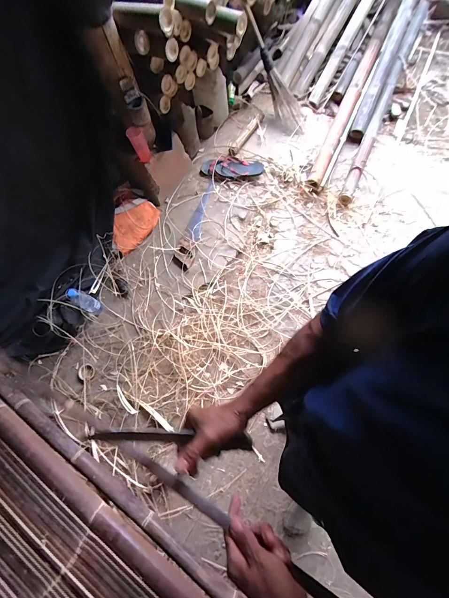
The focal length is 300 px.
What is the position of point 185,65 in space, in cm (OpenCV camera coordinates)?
(-17.0, -101.5, 129.3)

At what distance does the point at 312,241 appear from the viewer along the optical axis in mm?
1516

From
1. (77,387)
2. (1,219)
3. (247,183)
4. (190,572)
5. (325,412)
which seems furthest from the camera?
(247,183)

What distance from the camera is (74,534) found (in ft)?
3.01

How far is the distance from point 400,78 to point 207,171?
4.220 ft

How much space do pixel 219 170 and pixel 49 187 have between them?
0.82 meters

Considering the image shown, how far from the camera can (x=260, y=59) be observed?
5.138ft

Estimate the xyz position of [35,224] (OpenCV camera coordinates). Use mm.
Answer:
(-808, -321, 1275)

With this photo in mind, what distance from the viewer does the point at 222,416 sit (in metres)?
0.47

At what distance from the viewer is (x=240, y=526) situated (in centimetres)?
41.2

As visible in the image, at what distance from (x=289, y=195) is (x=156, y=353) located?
1061 millimetres

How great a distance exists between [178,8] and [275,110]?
2.402 feet

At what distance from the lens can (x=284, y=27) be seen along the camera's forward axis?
70.93 inches

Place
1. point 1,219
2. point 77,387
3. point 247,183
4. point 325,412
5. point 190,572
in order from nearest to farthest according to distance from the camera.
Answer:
1. point 325,412
2. point 190,572
3. point 1,219
4. point 77,387
5. point 247,183

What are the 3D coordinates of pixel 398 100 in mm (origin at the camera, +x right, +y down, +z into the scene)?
(1028, -1172, 1753)

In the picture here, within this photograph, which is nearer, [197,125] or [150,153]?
[150,153]

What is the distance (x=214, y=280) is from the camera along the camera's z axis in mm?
1463

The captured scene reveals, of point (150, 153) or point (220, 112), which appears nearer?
point (150, 153)

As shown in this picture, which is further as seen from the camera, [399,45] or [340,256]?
[399,45]

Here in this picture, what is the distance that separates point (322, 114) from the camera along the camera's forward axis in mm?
1733

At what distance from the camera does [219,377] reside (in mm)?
1328

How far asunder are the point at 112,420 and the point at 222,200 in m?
1.21

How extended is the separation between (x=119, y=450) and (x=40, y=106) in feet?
4.60
